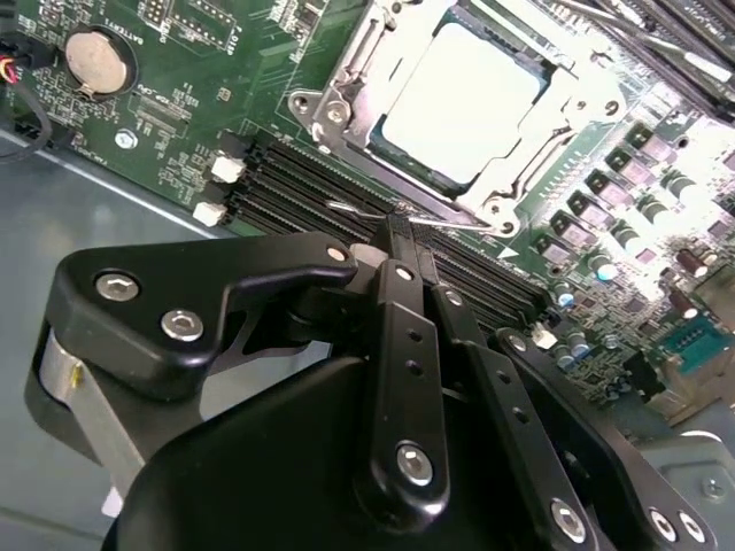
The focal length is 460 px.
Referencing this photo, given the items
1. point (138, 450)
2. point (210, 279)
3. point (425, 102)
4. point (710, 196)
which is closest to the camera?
point (138, 450)

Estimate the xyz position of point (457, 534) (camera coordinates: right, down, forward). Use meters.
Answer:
(0.013, 0.037, 0.063)

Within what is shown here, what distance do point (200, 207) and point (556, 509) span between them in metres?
0.147

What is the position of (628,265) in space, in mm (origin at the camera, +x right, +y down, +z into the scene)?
(112, -3, 193)

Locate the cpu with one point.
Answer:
(459, 102)

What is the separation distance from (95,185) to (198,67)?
62 millimetres

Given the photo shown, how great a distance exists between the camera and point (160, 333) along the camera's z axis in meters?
0.068

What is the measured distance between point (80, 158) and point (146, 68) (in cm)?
4.8

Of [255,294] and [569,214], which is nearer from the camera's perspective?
[255,294]

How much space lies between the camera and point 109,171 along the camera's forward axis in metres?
0.180

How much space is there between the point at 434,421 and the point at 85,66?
0.537 ft

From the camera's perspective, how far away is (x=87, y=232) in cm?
15.6

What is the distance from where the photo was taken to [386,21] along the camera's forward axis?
14.2 centimetres

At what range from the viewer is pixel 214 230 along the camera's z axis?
18.9 centimetres

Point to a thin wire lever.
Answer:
(436, 222)

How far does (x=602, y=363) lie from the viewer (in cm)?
22.6

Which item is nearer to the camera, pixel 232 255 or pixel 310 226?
pixel 232 255

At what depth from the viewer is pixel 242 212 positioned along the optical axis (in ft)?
0.599

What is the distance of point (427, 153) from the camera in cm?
16.3
